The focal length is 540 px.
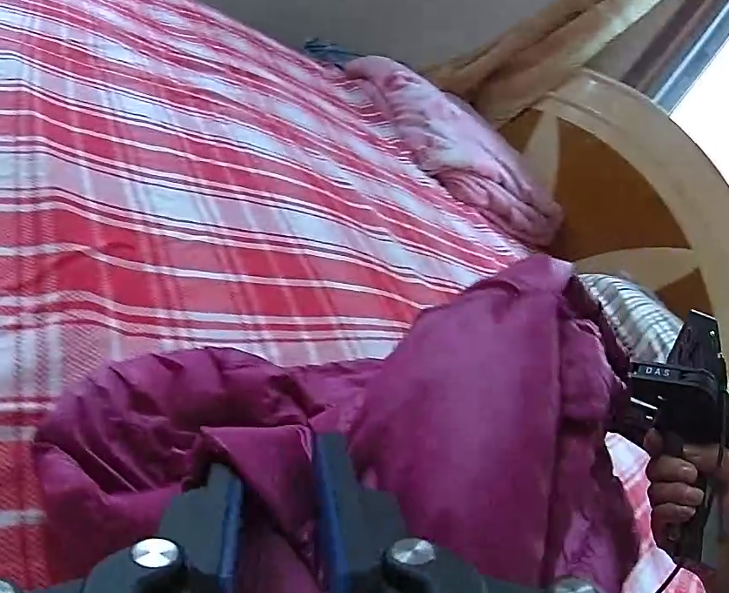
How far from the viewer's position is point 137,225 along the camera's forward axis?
0.365 meters

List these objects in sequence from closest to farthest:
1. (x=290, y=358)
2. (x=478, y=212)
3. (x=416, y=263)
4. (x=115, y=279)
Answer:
(x=115, y=279) < (x=290, y=358) < (x=416, y=263) < (x=478, y=212)

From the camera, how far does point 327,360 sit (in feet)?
1.318

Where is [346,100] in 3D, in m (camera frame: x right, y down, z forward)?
(-0.031, -0.452, 1.189)

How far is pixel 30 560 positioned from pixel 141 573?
0.145 m

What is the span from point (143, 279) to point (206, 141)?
0.265 m

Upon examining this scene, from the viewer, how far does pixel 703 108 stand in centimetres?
133.7

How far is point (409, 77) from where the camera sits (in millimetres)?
1309

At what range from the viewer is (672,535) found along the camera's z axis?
0.348m

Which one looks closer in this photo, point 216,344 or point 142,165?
point 216,344

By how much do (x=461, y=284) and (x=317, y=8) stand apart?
1.841 meters

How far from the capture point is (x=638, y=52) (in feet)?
4.563

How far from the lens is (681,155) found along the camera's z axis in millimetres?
1248

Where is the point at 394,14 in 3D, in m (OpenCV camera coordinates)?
(0.180, -1.288, 2.235)

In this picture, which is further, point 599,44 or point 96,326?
point 599,44

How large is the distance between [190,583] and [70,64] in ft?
1.917

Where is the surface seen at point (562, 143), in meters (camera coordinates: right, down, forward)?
(0.606, -0.453, 1.497)

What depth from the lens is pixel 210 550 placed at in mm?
84

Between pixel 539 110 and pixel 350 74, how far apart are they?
606 millimetres

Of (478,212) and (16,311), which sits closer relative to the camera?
(16,311)

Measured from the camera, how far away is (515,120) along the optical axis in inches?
63.88

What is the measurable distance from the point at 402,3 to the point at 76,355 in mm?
2409

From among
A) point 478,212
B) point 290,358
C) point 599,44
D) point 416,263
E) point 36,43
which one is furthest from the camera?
point 599,44
